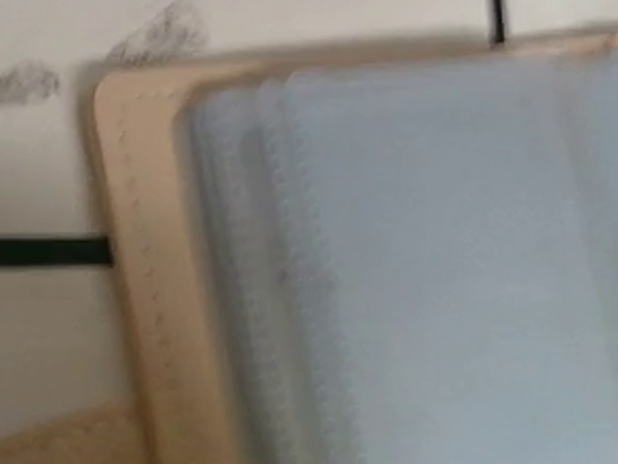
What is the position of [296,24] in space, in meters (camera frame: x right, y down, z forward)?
(-0.002, -0.032, 0.127)

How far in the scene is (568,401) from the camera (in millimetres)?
137

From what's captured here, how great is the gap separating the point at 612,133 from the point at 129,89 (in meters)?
0.091

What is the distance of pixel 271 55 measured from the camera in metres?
0.123

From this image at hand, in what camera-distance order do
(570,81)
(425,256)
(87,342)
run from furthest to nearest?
1. (570,81)
2. (425,256)
3. (87,342)

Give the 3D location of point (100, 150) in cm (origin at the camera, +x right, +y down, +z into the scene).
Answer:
(-2.6, -1.0, 10.6)

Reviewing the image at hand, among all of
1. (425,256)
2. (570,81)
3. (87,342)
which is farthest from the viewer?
(570,81)

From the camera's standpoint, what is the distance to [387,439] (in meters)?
0.118

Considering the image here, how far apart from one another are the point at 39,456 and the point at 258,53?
6.3 centimetres

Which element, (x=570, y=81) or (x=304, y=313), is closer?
(x=304, y=313)

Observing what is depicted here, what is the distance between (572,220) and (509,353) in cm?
2.7

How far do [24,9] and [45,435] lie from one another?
53 millimetres

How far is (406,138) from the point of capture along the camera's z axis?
0.414 feet

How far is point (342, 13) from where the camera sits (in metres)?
0.131

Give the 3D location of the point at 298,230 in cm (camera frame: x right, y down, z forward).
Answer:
(-0.1, 0.0, 11.5)

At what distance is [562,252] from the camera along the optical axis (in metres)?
0.140

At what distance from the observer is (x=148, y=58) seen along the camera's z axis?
0.372ft

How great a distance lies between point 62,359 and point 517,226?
0.242 ft

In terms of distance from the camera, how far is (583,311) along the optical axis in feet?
0.463

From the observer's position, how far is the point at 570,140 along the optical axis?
146 millimetres

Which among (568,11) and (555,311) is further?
(568,11)
